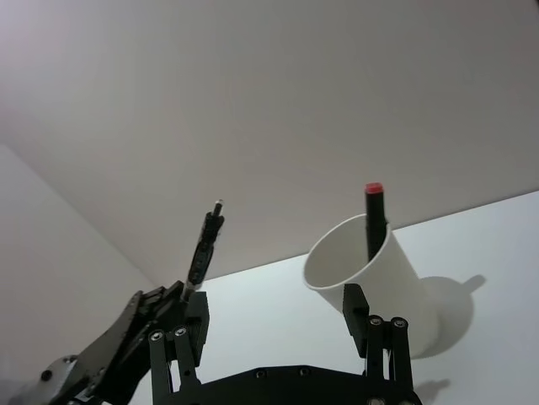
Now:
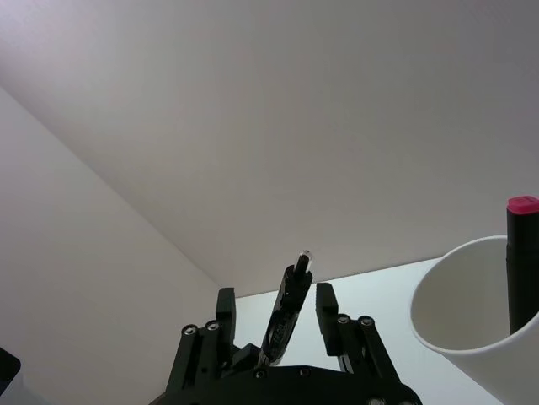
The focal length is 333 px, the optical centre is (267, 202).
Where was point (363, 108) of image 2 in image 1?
[284, 116]
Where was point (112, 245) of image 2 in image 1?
[41, 234]
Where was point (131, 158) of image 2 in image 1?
[69, 146]
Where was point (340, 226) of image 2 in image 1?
[265, 218]
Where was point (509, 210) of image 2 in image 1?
[366, 192]
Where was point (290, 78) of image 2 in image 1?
[225, 86]
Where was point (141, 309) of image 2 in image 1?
[68, 299]
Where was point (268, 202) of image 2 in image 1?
[202, 195]
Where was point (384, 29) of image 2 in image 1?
[299, 56]
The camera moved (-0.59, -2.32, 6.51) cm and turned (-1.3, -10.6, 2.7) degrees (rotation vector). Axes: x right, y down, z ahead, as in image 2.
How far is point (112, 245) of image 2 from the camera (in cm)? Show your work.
Same point in image 1: (41, 234)
Lens distortion: small
With the camera's turn undone = (41, 234) rotated by (1.3, 10.6, -2.7) degrees = (123, 232)
Parallax in y = 232 - 245 = -13 px
Pixels from centre = 232 - 202 = 30 px
Depth = (focal length · move down - pixels from centre · move ahead) / parallax = (333 · (-2.32) - 30 · 6.51) / (-13) = (-772.56 - 195.3) / (-13) = -967.86 / (-13) = 74.5 cm
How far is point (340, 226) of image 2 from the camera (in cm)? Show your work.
Same point in image 1: (265, 218)
Lens distortion: small
With the camera's turn undone = (265, 218) rotated by (1.3, 10.6, -2.7) degrees = (328, 209)
Parallax in y = 209 - 226 = -17 px
Pixels from centre = 209 - 202 = 7 px
Depth = (focal length · move down - pixels from centre · move ahead) / parallax = (333 · (-2.32) - 7 · 6.51) / (-17) = (-772.56 - 45.57) / (-17) = -818.13 / (-17) = 48.1 cm
